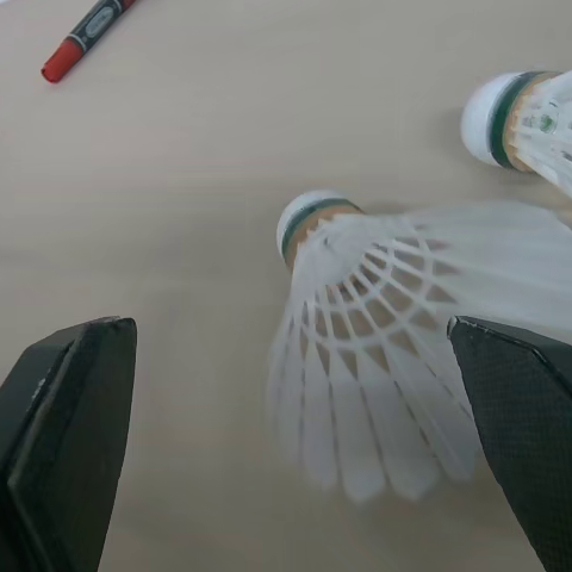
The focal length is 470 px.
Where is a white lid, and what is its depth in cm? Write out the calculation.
Pixel: (479, 110)
Edges: (475, 156), (496, 78)
Apparent size = sqrt((496 - 475)^2 + (156 - 78)^2) = 81 px
True size ≈ 2.6 cm
Distance from the camera = focal length * true size / apparent size = 470 * 2.6 / 81 = 15.1 cm
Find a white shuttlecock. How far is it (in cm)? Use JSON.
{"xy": [368, 408], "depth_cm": 11.1}
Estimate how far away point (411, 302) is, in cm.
12.6
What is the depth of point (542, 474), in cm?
7.1
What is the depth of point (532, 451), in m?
0.073
